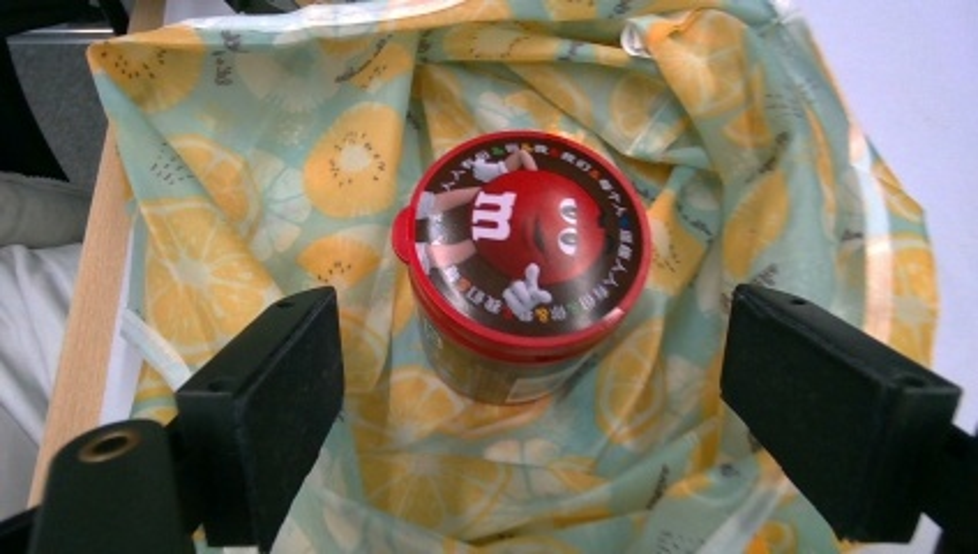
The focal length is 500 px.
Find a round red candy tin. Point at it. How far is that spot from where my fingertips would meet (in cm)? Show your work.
Where the fingertips would meet: at (527, 315), depth ≈ 11.2 cm
Round red candy tin: at (520, 236), depth ≈ 12.5 cm
Forward = object depth - fingertip depth = 12.5 - 11.2 = 1.3 cm
Right of the fingertips ≈ -0.1 cm
Down from the fingertips ≈ -1.9 cm
Straight-line distance = √(forward² + right² + down²) = √(1.3² + (-0.1)² + (-1.9)²) = 2.3 cm
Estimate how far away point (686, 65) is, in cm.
19.5
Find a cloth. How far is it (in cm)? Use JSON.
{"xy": [287, 116], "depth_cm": 20.1}
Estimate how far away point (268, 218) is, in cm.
19.1
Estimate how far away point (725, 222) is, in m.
0.19
